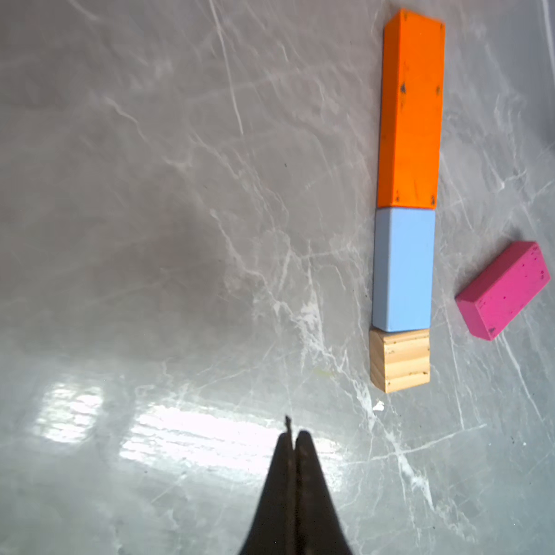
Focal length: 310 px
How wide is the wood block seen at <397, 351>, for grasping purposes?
1.3in.
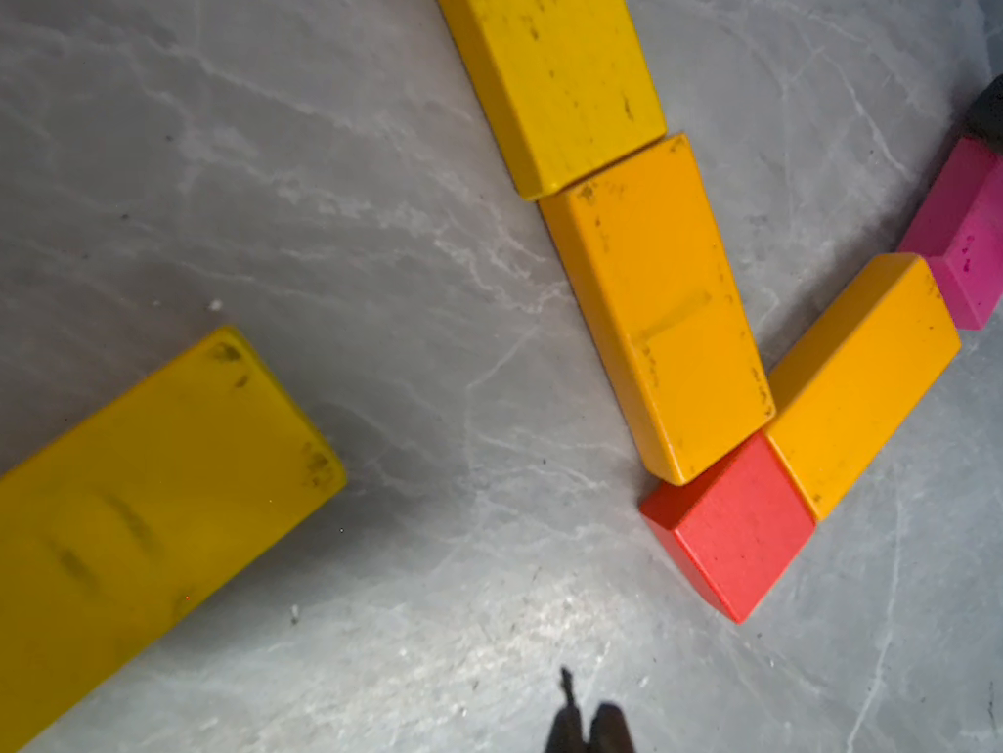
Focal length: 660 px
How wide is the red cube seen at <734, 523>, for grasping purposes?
1.3in.
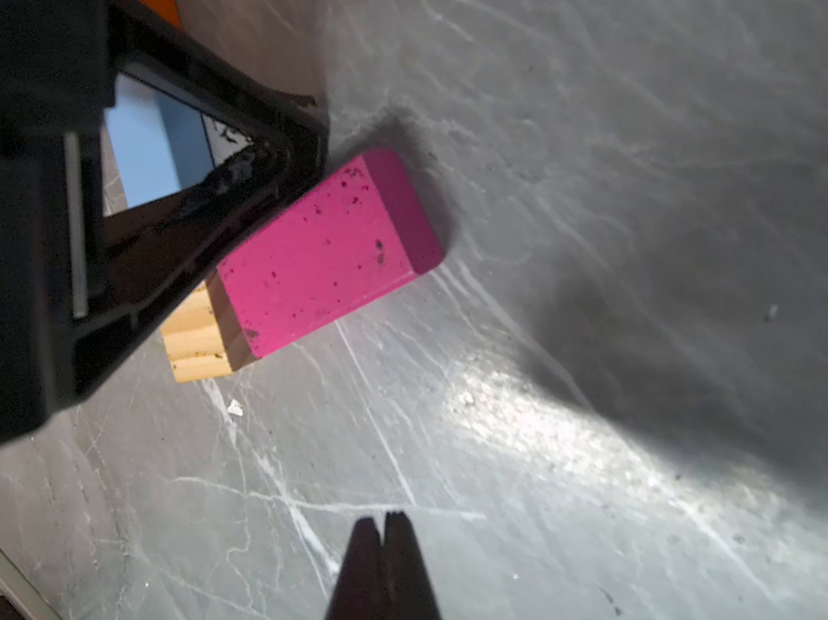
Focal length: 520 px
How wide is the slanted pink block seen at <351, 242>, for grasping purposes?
1.1in.
